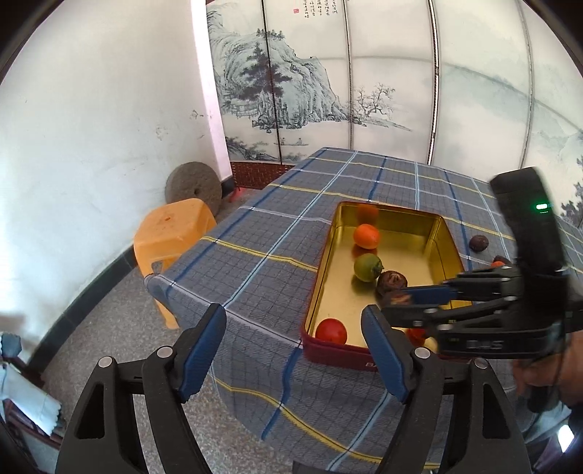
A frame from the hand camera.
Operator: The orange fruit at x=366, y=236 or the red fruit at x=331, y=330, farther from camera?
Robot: The orange fruit
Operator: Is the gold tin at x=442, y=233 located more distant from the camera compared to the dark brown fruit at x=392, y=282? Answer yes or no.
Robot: Yes
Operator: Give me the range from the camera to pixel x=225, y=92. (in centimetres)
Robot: 128.8cm
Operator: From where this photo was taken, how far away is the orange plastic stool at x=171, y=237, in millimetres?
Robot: 681mm
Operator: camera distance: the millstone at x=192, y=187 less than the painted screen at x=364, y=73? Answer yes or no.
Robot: No
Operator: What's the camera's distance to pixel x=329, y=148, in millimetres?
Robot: 738mm
